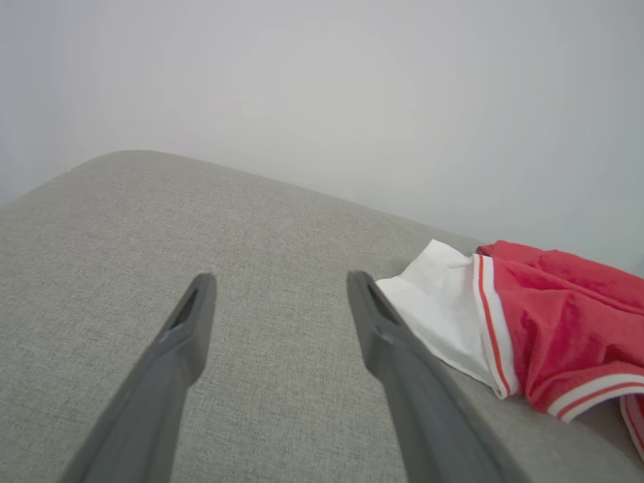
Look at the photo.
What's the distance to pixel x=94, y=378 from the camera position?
Around 18.2 cm.
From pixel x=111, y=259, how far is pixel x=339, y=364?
Around 20.8 cm.
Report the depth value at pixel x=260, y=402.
Around 20.3 cm.
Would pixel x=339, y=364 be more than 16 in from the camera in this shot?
No.
